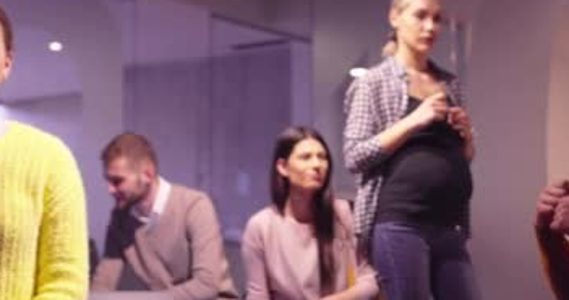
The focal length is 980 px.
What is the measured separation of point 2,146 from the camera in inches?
71.6

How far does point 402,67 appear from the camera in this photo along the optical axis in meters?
3.15

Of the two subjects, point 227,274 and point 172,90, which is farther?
point 172,90

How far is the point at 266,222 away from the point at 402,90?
82cm

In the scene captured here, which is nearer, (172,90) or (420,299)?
(420,299)

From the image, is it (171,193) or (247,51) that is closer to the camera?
(171,193)

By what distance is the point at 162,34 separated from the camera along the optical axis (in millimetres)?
6949

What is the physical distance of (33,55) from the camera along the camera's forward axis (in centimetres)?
644

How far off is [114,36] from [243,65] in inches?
43.2

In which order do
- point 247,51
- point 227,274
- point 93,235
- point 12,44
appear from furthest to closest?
point 247,51, point 93,235, point 227,274, point 12,44

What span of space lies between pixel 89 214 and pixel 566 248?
4693 mm

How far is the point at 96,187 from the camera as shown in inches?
257

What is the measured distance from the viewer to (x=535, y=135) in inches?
174

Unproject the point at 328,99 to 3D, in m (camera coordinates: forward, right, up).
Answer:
(5.73, 0.26, 0.29)

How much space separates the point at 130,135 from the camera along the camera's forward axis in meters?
4.22

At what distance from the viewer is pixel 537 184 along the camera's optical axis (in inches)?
174

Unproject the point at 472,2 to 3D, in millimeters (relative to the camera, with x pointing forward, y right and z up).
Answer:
(4753, 913, 715)

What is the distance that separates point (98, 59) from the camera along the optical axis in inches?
264

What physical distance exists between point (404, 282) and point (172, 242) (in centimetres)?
145

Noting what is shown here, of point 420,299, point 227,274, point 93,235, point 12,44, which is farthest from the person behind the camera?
point 93,235

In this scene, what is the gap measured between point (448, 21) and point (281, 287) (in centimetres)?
188

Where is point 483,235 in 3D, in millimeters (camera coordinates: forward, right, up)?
(4601, 945, -407)

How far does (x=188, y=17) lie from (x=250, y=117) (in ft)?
2.97
